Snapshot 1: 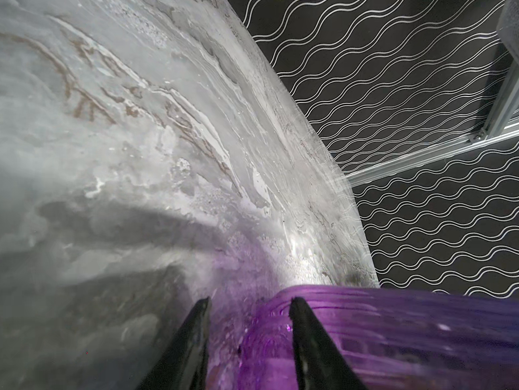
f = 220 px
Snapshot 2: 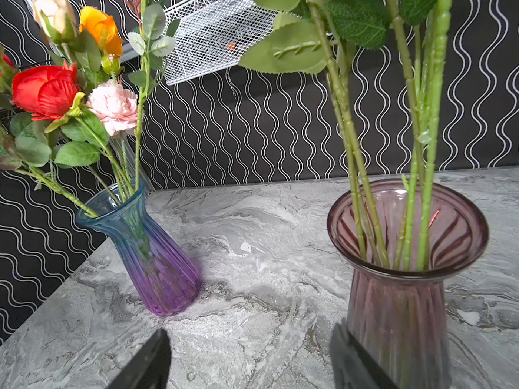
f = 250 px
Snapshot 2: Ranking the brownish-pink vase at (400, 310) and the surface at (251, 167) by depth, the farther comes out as the surface at (251, 167).
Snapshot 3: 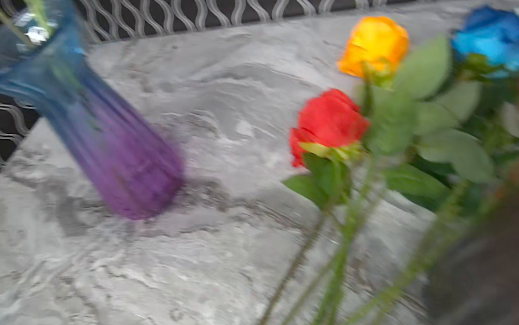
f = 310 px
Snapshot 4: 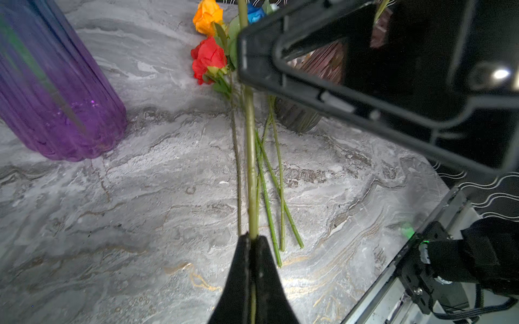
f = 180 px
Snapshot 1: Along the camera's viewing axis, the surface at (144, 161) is 104 mm out.
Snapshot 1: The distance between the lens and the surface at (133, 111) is 105 mm.
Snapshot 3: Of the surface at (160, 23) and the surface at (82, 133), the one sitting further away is the surface at (160, 23).
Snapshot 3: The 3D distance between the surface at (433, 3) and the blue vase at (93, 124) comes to 465 mm.
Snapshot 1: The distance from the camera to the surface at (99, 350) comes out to 73 mm.
